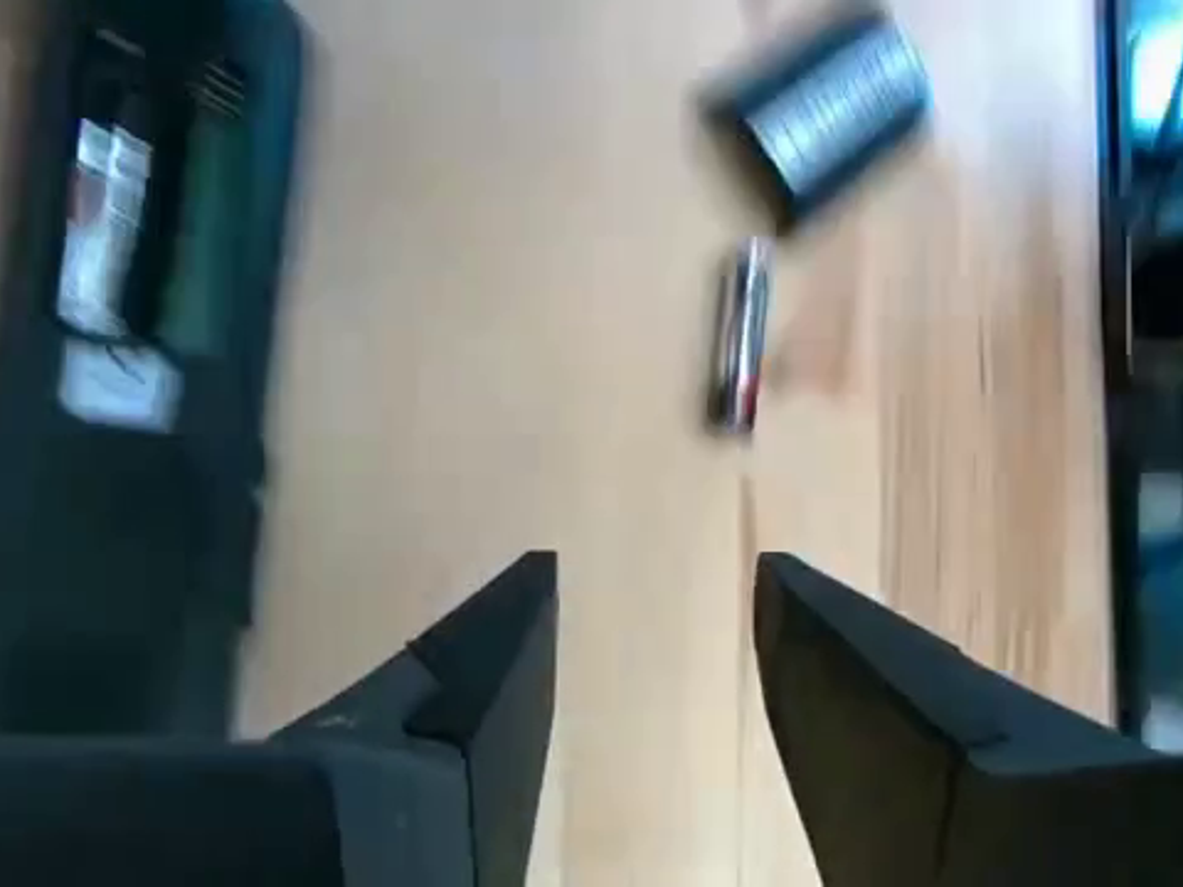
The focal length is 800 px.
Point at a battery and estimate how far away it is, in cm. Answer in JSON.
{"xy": [740, 338], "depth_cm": 18.4}
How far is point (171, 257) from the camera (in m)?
0.124
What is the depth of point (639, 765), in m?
0.168
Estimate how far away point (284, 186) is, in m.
0.140
